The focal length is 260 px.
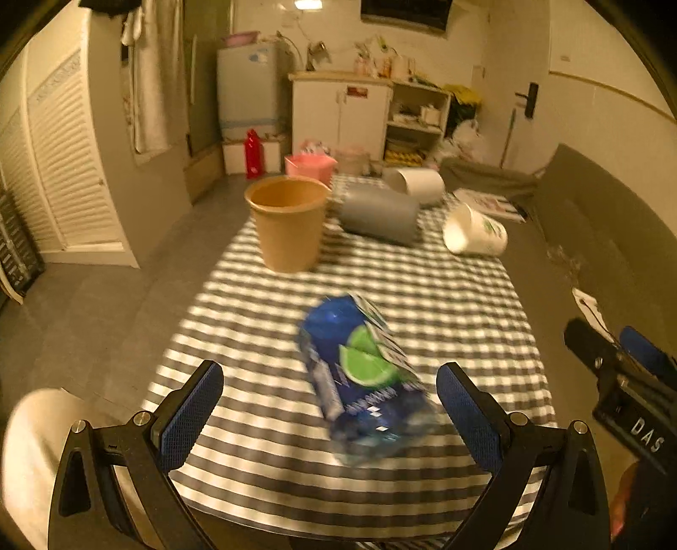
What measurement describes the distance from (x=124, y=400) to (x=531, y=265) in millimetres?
1438

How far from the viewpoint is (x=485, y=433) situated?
0.206 ft

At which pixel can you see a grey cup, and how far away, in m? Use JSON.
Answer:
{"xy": [379, 214], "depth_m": 0.321}

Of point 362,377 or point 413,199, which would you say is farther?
point 413,199

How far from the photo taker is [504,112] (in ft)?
3.908

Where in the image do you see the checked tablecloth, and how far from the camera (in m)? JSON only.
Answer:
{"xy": [444, 305], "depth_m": 0.272}

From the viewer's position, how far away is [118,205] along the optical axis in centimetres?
81.4

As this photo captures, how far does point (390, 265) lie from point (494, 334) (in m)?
0.151

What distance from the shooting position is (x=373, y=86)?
144.0cm

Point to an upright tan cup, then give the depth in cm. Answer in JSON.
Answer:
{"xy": [288, 224], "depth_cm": 24.4}

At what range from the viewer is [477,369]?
214mm

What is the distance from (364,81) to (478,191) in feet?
3.908

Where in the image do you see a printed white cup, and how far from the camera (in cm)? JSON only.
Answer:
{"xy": [474, 231], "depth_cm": 30.0}

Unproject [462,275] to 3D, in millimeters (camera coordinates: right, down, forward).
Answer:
(175, -18, 308)

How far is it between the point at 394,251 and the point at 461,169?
98.6cm

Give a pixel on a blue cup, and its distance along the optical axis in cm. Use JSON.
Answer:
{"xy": [360, 372], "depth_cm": 13.7}

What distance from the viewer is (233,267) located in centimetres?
30.1

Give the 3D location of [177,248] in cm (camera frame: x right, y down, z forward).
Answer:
(-76.7, -21.1, 115.5)

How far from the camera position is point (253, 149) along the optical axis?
65.02 inches

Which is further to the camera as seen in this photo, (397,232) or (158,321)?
(158,321)

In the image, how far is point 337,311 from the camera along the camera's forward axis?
0.170 metres

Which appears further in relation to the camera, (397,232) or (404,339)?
(397,232)
